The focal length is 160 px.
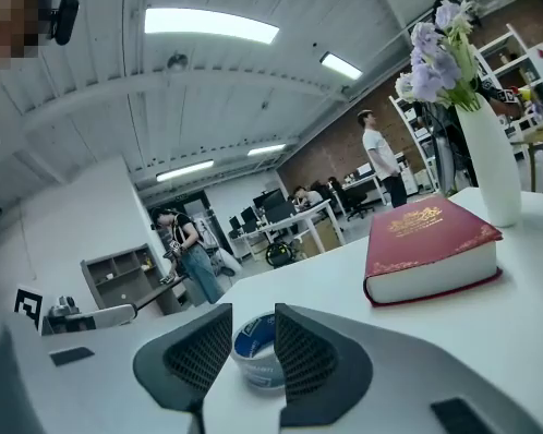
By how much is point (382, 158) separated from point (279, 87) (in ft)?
6.17

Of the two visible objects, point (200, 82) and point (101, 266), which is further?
point (200, 82)

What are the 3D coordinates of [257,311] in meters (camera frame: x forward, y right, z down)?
(0.327, -0.026, 0.206)

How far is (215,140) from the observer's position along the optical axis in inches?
125.99

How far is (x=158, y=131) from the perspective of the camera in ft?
6.81

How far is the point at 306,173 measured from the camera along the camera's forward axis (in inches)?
200.08

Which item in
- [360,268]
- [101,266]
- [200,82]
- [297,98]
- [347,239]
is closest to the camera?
[360,268]

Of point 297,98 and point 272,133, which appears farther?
point 272,133

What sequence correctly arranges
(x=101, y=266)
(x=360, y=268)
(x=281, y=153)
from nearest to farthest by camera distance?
(x=360, y=268)
(x=101, y=266)
(x=281, y=153)

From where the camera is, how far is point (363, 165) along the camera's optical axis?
3917 millimetres

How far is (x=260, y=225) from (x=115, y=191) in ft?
8.45

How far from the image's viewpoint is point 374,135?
69.14 inches

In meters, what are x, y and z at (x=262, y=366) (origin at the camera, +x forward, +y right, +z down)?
(0.134, -0.006, 0.156)

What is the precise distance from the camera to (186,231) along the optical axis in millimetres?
1542

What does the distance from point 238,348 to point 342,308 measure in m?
0.16

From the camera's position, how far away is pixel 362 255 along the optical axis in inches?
13.82

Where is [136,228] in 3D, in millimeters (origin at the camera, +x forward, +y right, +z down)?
(1850, -1861, 145)

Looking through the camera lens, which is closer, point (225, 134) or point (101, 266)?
point (101, 266)

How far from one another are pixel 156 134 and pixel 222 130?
51.40 inches

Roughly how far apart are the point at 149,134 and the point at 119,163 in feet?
2.18

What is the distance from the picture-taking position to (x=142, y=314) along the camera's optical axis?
1.33 metres

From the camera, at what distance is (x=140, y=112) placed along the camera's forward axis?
61.68 inches

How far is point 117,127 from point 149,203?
2.61m
